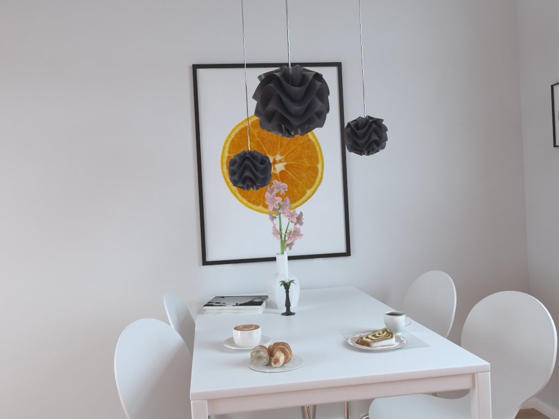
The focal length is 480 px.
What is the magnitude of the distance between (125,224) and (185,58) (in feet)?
3.03

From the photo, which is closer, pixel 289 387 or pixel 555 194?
pixel 289 387

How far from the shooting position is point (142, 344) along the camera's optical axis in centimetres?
164

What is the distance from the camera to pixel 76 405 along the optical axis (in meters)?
2.47

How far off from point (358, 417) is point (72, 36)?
2490 mm

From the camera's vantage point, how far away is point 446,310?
87.3 inches

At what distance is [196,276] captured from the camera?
2.54 meters

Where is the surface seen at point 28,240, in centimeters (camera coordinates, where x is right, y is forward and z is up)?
(-119, 244, -19)

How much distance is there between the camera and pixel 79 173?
8.10ft

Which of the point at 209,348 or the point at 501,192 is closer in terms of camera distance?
the point at 209,348

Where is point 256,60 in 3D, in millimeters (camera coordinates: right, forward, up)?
(-44, 2578, 764)

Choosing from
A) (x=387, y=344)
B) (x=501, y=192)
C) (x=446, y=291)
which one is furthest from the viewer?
(x=501, y=192)

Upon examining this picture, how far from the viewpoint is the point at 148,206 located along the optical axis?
251 centimetres

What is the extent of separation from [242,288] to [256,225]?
0.34 metres

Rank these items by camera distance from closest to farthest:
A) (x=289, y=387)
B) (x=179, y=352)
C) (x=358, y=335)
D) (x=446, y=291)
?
(x=289, y=387)
(x=358, y=335)
(x=179, y=352)
(x=446, y=291)

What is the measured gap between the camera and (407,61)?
8.79ft

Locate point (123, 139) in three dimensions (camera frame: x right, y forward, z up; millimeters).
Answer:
(-731, 2493, 334)

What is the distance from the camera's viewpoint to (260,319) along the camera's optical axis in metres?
1.98

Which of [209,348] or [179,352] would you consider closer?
[209,348]

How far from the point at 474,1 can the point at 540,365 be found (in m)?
2.03

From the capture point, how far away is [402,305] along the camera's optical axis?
8.79 feet

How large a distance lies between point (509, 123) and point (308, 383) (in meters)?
2.16

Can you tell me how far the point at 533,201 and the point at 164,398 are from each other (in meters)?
2.23
